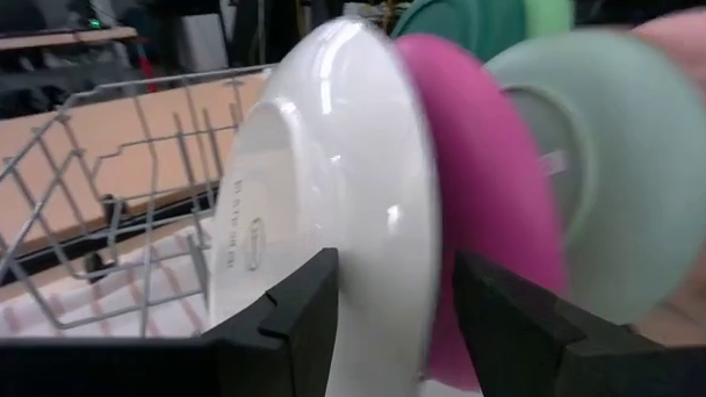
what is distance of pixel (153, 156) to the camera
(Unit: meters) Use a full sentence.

The estimated depth of pixel (153, 156) from the camera is 0.676 meters.

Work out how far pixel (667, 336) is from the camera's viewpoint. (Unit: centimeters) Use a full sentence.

Pixel (667, 336) is at a depth of 30.3 centimeters.

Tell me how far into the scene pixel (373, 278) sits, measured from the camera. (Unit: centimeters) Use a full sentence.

The estimated depth of pixel (373, 278) from the camera is 10.0 centimeters.

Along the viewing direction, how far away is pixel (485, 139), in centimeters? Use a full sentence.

Along the camera's viewing axis, pixel (485, 139) is 11.3 centimeters out.

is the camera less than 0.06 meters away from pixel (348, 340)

Nope

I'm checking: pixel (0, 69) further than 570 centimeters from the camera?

Nope

